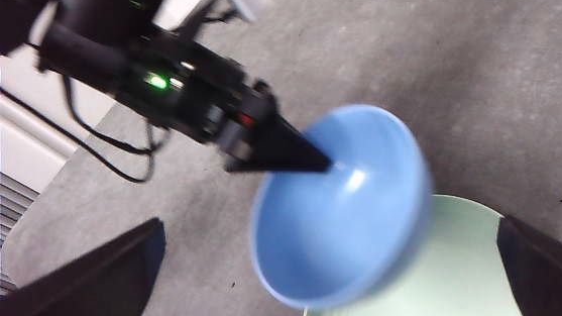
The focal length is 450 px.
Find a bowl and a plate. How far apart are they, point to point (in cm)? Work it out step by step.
Bowl: pixel (338, 205), depth: about 35.5 cm
Plate: pixel (453, 305), depth: about 35.2 cm
Difference across the image: about 11.6 cm
Depth difference = 35.5 - 35.2 = 0.3 cm
Total distance = sqrt(difference across the image^2 + depth difference^2) = sqrt(11.6^2 + 0.3^2) = 11.6 cm
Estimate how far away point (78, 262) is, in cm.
9.5
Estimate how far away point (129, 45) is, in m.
0.290
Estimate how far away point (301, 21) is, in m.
0.705
